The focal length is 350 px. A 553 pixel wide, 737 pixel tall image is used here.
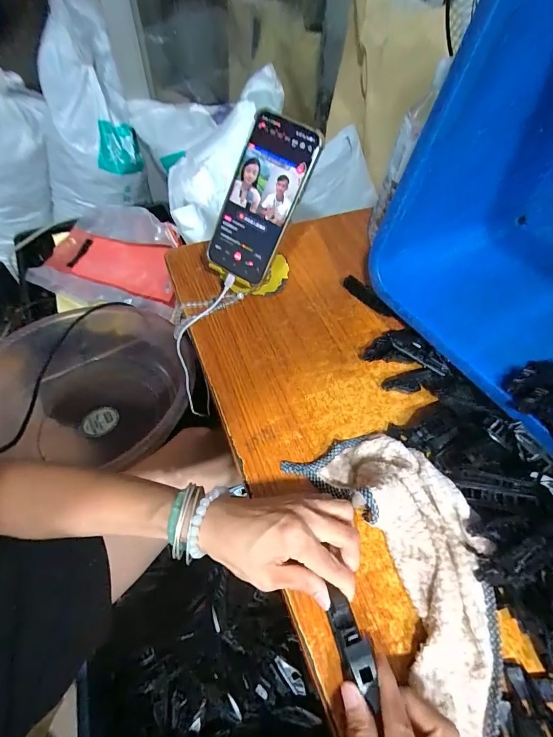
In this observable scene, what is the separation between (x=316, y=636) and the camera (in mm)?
264

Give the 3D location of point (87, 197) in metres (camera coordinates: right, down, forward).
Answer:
(-0.528, -0.479, 0.977)

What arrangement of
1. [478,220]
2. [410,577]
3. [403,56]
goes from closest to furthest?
[410,577], [478,220], [403,56]

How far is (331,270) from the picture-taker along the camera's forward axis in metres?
0.503

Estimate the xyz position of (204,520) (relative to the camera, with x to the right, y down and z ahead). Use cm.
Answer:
(-5.6, 11.9, 27.2)

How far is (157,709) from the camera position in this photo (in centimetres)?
47.4

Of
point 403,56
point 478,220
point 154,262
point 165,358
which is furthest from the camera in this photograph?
point 403,56

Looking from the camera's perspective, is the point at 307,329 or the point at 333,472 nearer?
the point at 333,472

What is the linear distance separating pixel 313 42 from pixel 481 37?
1.069 m

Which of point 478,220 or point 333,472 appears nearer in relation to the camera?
point 333,472

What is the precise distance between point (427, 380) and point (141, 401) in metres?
0.525

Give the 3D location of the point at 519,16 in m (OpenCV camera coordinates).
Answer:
(0.181, -0.262, 0.260)

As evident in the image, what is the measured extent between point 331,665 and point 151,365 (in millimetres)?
574

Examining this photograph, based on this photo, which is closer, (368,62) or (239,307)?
(239,307)

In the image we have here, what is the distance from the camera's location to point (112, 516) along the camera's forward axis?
287 millimetres

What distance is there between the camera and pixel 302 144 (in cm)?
36.5

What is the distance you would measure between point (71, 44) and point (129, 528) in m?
1.163

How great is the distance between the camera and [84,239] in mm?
895

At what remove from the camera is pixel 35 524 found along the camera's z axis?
0.285 meters

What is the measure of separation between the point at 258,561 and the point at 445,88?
15.48 inches

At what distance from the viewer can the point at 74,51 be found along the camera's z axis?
874 millimetres

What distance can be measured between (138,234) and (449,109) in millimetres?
747

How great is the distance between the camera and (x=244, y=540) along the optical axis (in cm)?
25.6
